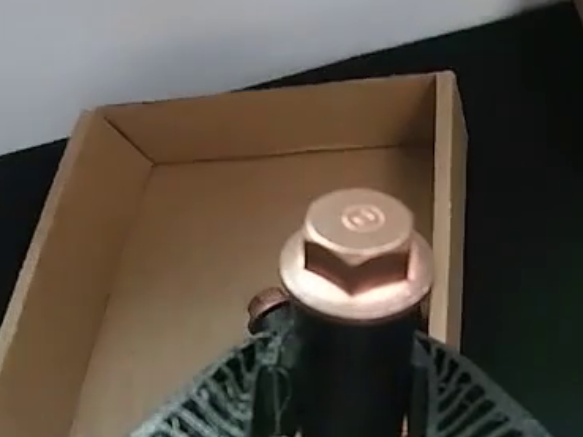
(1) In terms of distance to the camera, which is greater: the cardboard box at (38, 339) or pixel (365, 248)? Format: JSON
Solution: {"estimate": "cardboard box at (38, 339)"}
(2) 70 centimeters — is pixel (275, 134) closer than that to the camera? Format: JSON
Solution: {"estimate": true}
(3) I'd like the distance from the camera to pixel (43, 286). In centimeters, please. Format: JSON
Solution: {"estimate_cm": 30.1}
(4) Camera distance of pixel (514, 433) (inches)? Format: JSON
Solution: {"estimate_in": 3.8}
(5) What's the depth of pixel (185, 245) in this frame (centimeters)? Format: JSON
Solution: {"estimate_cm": 32.9}
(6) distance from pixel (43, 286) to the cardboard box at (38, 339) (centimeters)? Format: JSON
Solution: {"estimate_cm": 2.1}
